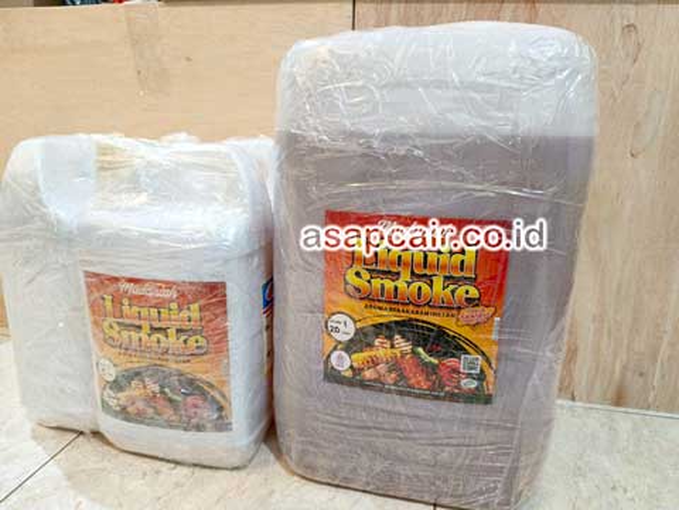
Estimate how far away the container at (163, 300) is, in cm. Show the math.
Endpoints: (175, 140), (173, 461)
True size ≈ 35.2 cm
Size in the image = √((175 − 173)² + (461 − 140)²) = 321 px
Focal length ≈ 450 px
Depth = focal length × true size ÷ size in the image = 450 × 35.2 ÷ 321 = 49.3 cm
